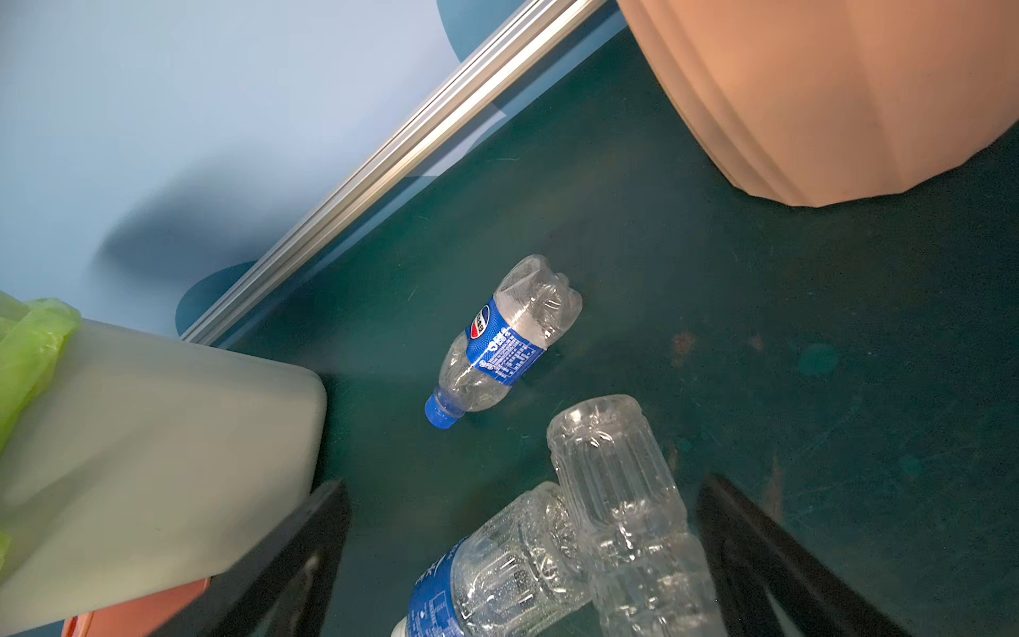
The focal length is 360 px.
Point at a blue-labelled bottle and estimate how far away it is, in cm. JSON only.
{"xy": [532, 308], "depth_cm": 25.6}
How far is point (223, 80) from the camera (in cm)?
33.6
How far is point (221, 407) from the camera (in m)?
0.349
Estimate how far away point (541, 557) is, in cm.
19.7
